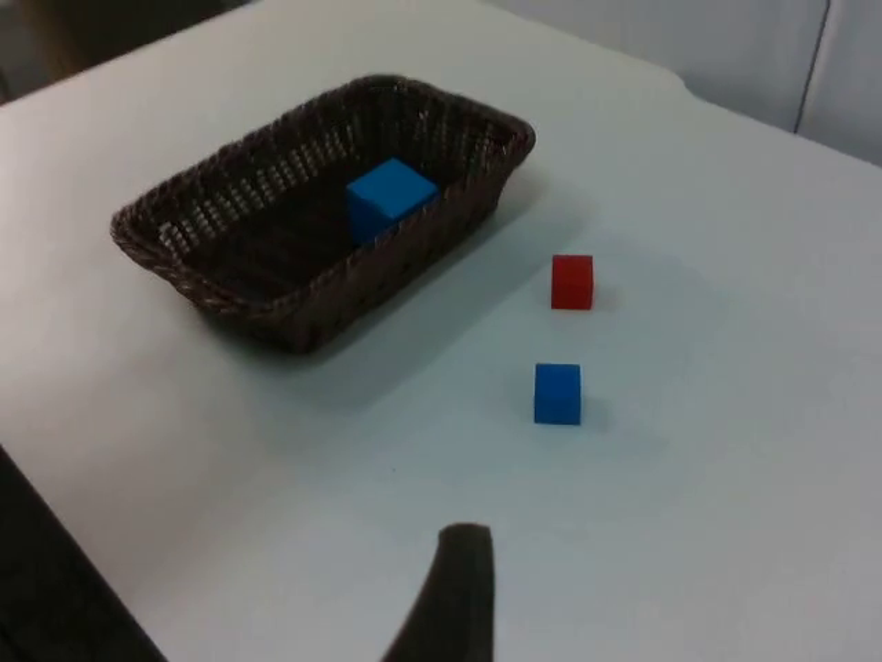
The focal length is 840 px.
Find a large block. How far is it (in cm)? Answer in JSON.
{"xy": [390, 196], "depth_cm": 60.6}
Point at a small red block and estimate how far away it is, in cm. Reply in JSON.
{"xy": [572, 283], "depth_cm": 59.0}
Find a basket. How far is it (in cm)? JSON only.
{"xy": [343, 277], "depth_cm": 53.7}
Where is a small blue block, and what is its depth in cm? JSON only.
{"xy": [558, 393], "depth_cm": 51.3}
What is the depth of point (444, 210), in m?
0.594
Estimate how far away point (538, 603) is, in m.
0.443
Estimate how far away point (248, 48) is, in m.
0.928
